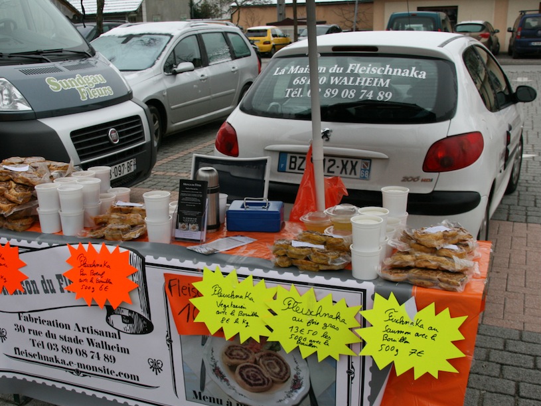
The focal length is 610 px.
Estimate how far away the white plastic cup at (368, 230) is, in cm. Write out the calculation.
Edge pixels: (367, 214), (367, 251)
True span: about 13.1 cm
Span in the image = 251 - 214 = 37 px
Distance = focal length * true span / span in the image = 610 * 13.1 / 37 = 216.0 cm
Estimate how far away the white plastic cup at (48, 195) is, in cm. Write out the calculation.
Edge pixels: (47, 182), (47, 211)
True span: about 12.7 cm
Span in the image = 211 - 182 = 29 px
Distance = focal length * true span / span in the image = 610 * 12.7 / 29 = 267.1 cm
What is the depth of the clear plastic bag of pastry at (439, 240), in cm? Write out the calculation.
Edge pixels: (392, 243), (474, 253)
True span: about 31.2 cm
Span in the image = sqrt((474 - 392)^2 + (253 - 243)^2) = 83 px
Distance = focal length * true span / span in the image = 610 * 31.2 / 83 = 229.3 cm
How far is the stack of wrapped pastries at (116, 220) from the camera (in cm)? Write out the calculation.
Edge pixels: (87, 231), (145, 233)
True span: about 25.8 cm
Span in the image = sqrt((145 - 87)^2 + (233 - 231)^2) = 58 px
Distance = focal length * true span / span in the image = 610 * 25.8 / 58 = 271.3 cm
